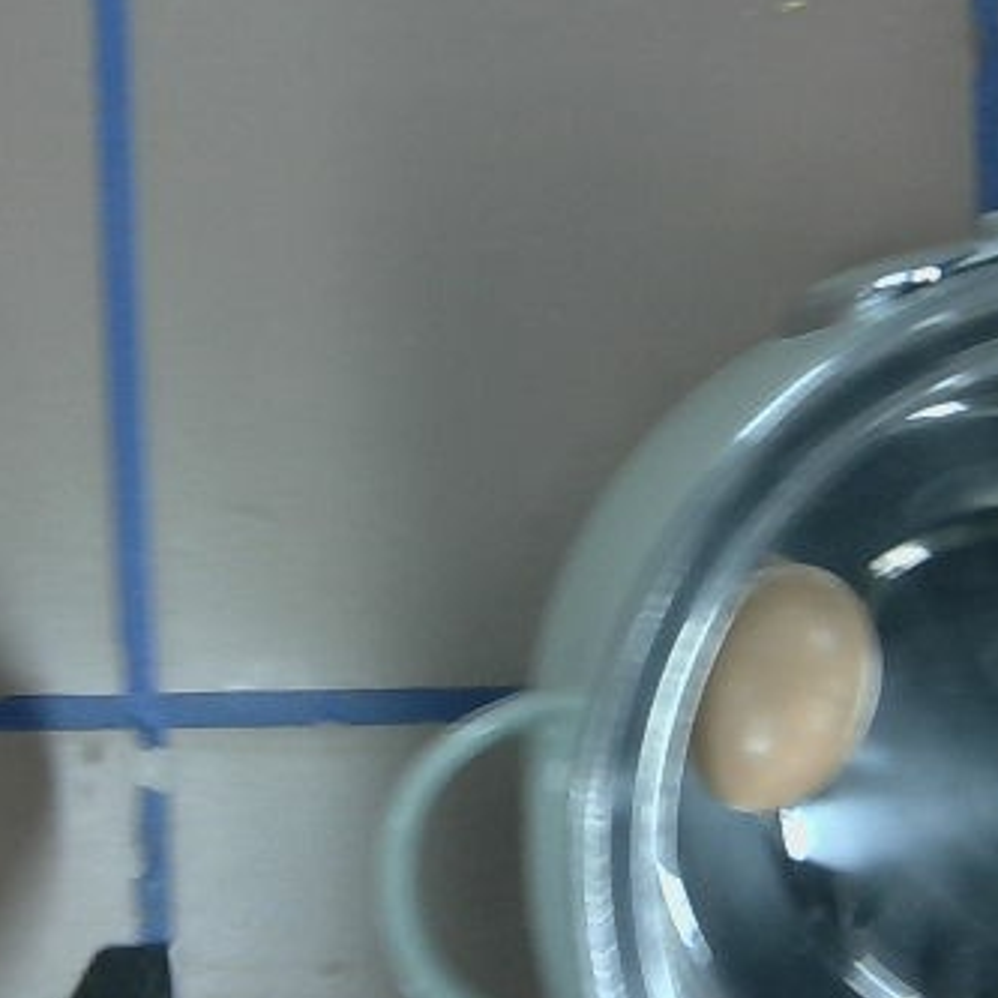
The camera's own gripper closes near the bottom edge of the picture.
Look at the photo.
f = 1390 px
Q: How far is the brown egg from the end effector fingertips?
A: 18.3cm.
